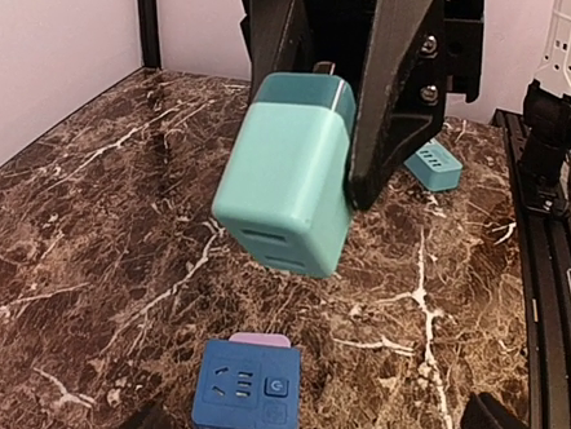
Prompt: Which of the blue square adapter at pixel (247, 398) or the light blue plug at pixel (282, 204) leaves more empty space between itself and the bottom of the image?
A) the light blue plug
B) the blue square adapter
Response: A) the light blue plug

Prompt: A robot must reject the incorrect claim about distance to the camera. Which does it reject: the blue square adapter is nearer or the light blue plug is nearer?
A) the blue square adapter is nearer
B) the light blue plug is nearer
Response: A) the blue square adapter is nearer

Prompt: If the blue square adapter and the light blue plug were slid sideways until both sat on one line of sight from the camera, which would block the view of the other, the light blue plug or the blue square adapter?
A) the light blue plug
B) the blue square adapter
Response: A) the light blue plug

